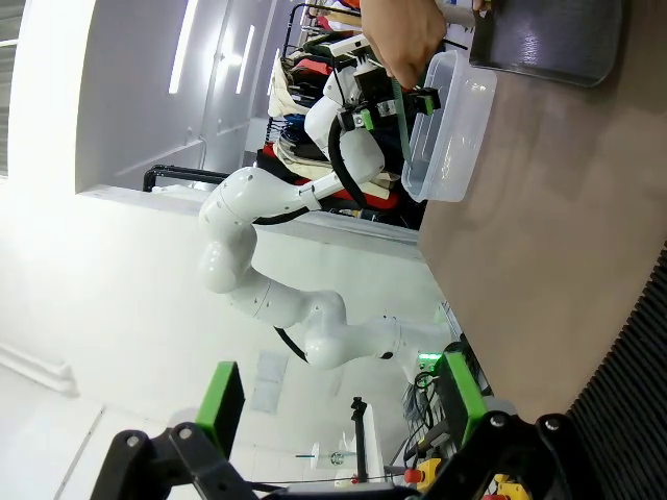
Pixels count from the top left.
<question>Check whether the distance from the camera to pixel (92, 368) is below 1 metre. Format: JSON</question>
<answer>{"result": false}</answer>
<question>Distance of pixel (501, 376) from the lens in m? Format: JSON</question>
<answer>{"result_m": 0.50}</answer>
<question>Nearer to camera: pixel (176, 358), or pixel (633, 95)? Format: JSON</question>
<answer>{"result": "pixel (633, 95)"}</answer>
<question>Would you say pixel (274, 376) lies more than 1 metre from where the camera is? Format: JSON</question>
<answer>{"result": true}</answer>
